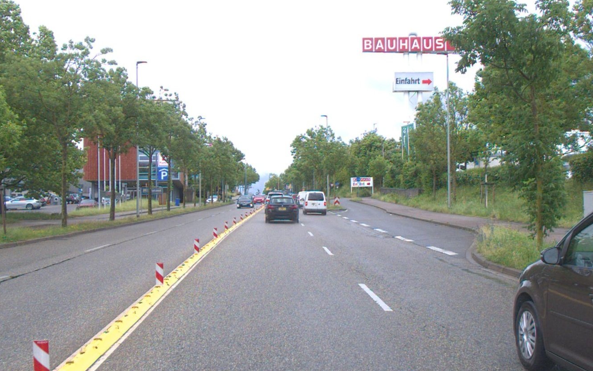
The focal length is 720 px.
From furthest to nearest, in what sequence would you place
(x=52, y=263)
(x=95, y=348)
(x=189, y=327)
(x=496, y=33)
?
1. (x=52, y=263)
2. (x=496, y=33)
3. (x=189, y=327)
4. (x=95, y=348)

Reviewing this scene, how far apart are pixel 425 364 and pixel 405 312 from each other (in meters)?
3.02

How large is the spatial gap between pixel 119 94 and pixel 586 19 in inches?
970

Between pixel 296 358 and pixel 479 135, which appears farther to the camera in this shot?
pixel 479 135

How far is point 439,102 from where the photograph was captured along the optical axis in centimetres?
5215

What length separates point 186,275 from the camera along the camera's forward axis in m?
13.4

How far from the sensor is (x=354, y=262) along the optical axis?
1694 cm

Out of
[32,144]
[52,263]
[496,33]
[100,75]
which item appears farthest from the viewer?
[32,144]

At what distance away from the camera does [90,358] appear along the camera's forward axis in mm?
6394

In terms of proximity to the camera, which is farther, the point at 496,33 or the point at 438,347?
the point at 496,33

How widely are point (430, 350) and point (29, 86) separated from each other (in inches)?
1060

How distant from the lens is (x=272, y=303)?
1017cm

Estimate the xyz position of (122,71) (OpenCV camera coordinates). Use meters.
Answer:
(-10.24, -6.41, 42.32)

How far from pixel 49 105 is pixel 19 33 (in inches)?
637

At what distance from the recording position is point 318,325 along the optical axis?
28.0 feet

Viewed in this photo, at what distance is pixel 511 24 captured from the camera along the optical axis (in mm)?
14837

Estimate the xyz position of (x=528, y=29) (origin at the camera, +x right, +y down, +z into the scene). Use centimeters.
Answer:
(469, -301, 1483)

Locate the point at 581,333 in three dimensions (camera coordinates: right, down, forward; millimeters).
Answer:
(2173, 1078, 5603)

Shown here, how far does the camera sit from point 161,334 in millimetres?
7910

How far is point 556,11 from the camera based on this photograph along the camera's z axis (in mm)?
14616

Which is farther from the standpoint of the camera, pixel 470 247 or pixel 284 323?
pixel 470 247

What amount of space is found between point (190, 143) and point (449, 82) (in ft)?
75.6

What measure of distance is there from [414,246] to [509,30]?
9107mm
